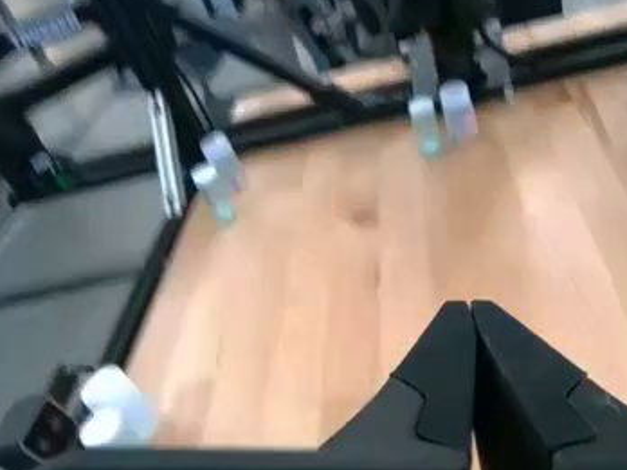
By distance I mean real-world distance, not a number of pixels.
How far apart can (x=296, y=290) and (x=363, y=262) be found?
6.8cm

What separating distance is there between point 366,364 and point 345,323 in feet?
0.174

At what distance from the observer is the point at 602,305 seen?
416 millimetres

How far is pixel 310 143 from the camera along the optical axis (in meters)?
0.771

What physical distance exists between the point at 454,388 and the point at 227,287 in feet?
1.775

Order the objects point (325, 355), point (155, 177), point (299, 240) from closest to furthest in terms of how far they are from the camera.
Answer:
point (325, 355)
point (299, 240)
point (155, 177)

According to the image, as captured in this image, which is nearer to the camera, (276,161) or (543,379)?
(543,379)

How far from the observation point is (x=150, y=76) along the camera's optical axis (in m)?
0.778

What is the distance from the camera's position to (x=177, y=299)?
2.014 ft

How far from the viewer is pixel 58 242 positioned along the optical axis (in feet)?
8.797

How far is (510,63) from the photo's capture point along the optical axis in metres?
0.717

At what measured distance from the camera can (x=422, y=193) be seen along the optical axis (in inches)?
23.82

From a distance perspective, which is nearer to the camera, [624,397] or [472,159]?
[624,397]

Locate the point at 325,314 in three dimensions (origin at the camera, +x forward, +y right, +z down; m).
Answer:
(0.519, 0.012, 0.069)

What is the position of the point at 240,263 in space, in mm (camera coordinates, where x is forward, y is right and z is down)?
(624, -72, 29)

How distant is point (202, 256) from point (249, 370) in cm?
19.0

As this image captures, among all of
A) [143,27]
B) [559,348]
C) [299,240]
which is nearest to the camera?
[559,348]

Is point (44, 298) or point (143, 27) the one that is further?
point (44, 298)

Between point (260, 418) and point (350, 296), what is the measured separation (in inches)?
5.11

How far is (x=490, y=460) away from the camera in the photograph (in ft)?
0.275

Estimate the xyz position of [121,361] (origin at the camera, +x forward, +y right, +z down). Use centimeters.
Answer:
(57.2, -17.1, 11.5)

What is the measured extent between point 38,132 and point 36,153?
0.031 meters

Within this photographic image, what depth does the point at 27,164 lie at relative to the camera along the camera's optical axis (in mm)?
894
